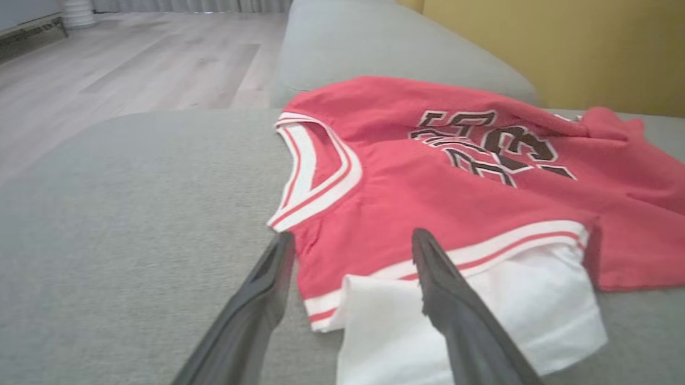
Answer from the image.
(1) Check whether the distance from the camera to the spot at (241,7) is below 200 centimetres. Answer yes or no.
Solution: no
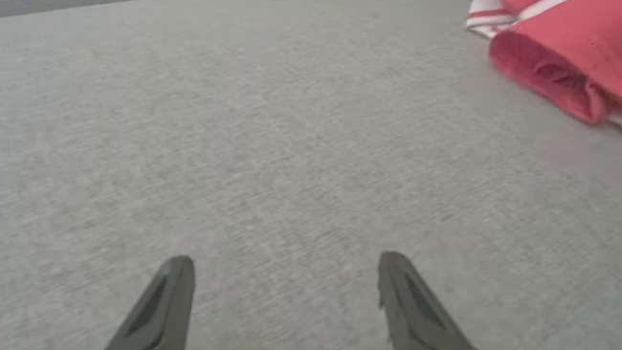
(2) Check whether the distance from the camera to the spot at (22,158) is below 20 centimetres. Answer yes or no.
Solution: yes
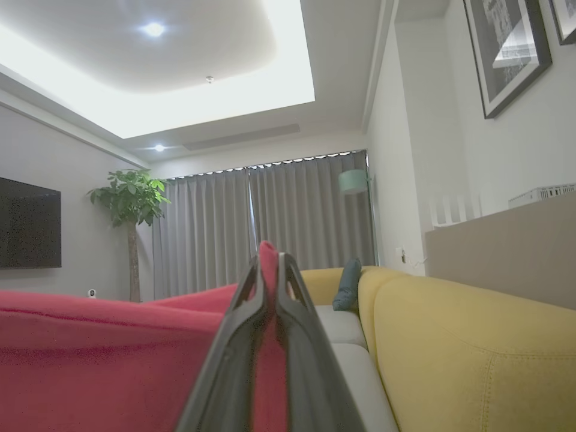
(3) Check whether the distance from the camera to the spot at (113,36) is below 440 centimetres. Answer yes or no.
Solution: yes
